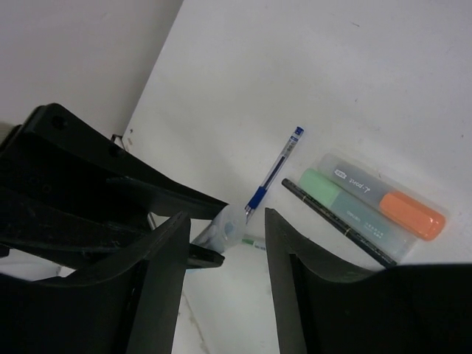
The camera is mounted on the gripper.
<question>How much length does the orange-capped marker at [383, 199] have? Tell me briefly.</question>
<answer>Somewhere around 117 mm.</answer>
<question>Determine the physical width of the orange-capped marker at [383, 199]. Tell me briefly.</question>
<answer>23 mm or so.</answer>
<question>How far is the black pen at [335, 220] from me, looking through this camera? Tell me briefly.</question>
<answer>Roughly 279 mm.</answer>
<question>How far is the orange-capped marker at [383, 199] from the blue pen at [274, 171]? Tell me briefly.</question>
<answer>Around 133 mm, point to point.</answer>
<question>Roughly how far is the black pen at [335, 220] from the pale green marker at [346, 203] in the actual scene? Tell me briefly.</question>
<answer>~24 mm</answer>
